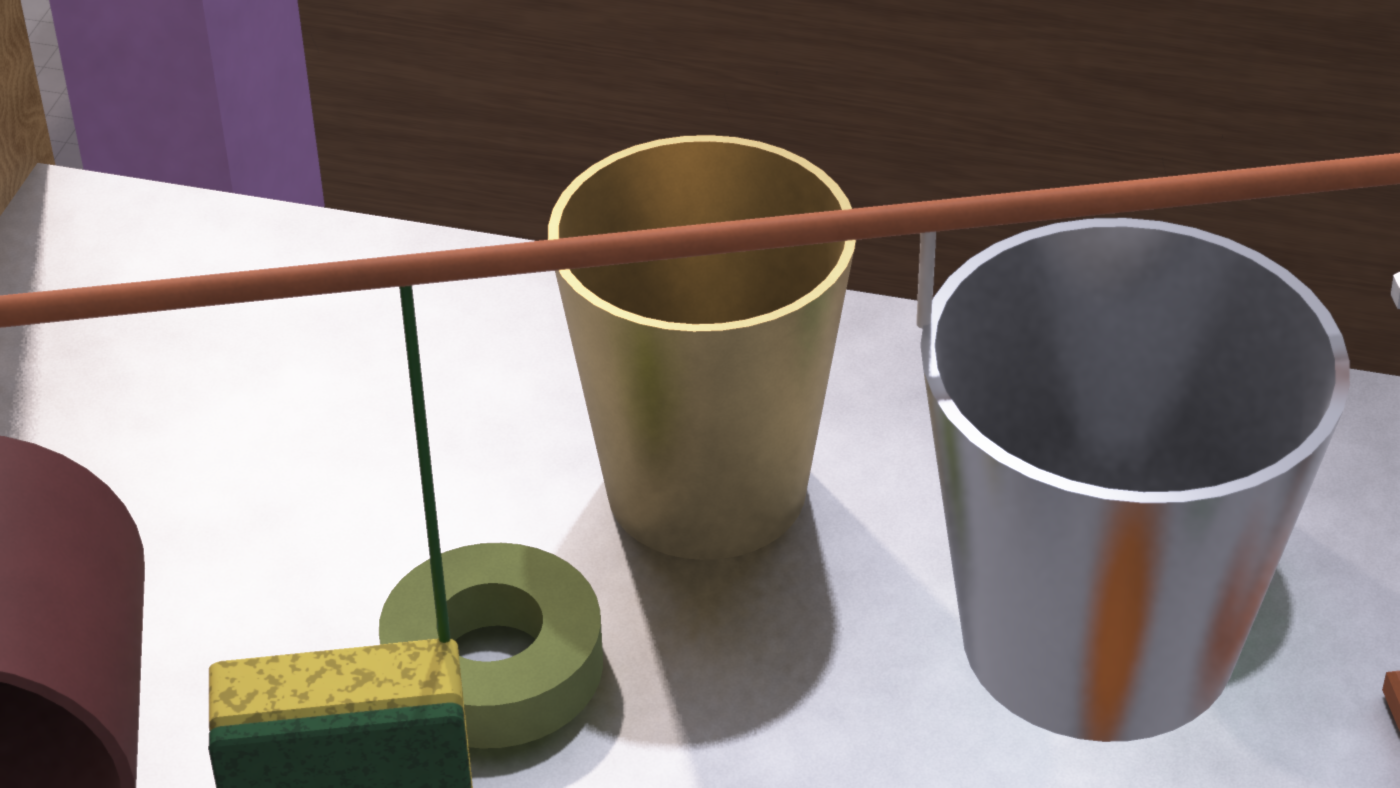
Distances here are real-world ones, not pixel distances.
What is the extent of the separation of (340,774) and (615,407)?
22.8 centimetres

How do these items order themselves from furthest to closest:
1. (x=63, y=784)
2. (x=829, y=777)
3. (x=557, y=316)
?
(x=557, y=316)
(x=829, y=777)
(x=63, y=784)

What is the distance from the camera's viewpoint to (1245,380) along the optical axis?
0.64 meters

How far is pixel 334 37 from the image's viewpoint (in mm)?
1354

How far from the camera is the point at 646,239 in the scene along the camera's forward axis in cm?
58.8

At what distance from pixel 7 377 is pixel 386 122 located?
0.44 metres

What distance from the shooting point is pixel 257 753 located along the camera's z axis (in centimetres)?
64.3

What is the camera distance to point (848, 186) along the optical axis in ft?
4.38

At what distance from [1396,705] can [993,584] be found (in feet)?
0.87

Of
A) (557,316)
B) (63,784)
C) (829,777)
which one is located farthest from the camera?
(557,316)

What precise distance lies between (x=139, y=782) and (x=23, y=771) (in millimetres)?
161

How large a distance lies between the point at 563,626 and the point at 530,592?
0.02 meters

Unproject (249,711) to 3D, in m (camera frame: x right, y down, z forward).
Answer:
(-0.102, 0.072, 0.646)

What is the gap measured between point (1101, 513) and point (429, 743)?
0.17 m

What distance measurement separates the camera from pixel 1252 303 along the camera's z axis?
63.4 centimetres

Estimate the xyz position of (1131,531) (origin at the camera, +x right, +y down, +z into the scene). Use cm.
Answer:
(8.8, 2.8, 58.2)

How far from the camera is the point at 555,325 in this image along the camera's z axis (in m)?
0.98

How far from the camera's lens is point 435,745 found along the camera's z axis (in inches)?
25.52

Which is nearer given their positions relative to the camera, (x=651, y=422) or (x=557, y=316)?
(x=651, y=422)

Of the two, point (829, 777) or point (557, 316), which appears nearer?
point (829, 777)

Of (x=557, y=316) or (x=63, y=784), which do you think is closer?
(x=63, y=784)

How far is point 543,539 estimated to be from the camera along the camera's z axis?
0.91 m

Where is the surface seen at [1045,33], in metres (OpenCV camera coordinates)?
(0.151, -0.158, 1.249)
